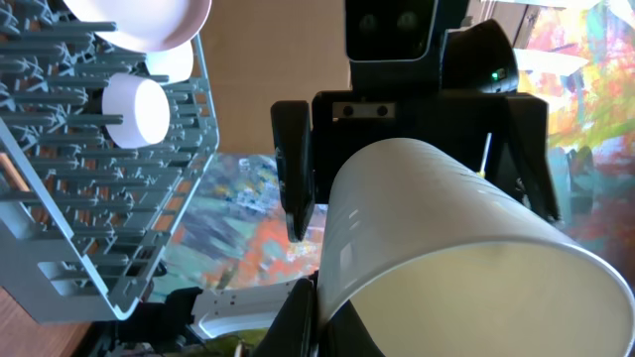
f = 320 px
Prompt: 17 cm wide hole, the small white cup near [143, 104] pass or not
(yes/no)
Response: yes

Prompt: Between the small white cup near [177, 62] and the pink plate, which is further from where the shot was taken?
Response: the small white cup

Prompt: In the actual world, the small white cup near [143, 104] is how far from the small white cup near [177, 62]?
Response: about 14.2 cm

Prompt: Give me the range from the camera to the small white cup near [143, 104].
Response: about 46.4 cm

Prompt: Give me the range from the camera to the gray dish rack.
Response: about 47.2 cm

